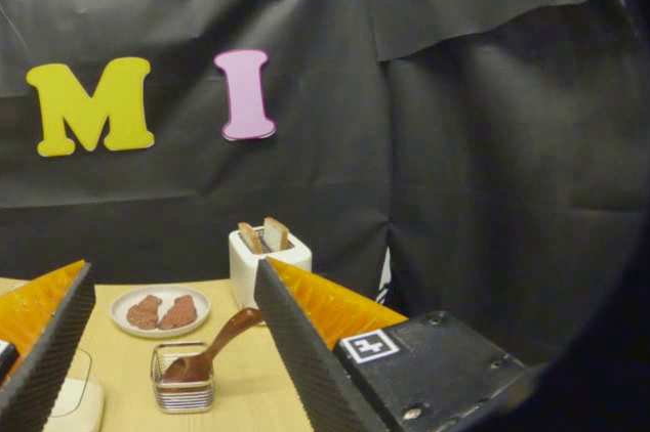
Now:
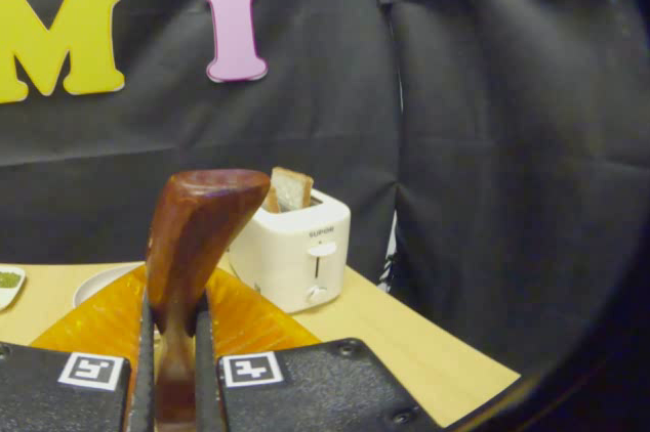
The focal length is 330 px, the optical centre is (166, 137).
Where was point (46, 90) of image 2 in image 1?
[90, 147]
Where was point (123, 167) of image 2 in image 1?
[153, 209]
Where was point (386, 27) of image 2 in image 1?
[383, 83]
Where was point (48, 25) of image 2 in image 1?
[91, 93]
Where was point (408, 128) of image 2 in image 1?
[399, 174]
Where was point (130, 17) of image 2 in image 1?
[158, 87]
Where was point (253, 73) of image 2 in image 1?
[262, 132]
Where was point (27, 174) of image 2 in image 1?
[74, 213]
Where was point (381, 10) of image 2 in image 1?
[380, 67]
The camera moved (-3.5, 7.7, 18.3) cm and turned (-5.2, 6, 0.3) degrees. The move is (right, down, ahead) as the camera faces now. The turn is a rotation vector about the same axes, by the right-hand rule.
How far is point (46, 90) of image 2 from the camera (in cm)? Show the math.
Same point in image 1: (90, 147)
Lens distortion: too large to triangulate
Depth by eye ≈ 74.7 cm
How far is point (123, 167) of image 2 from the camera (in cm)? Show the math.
Same point in image 1: (153, 209)
Lens distortion: too large to triangulate
Depth by eye ≈ 79.6 cm
